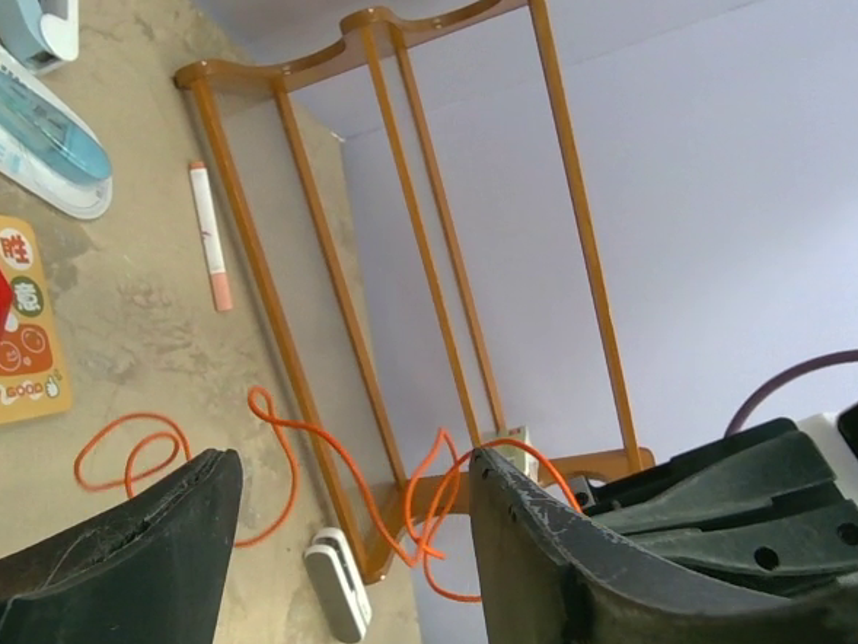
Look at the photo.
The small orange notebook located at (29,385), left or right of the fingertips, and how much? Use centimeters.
Close to 17.1 cm to the left.
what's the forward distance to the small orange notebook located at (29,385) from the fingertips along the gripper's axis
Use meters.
Roughly 0.119 m ahead of the tips.
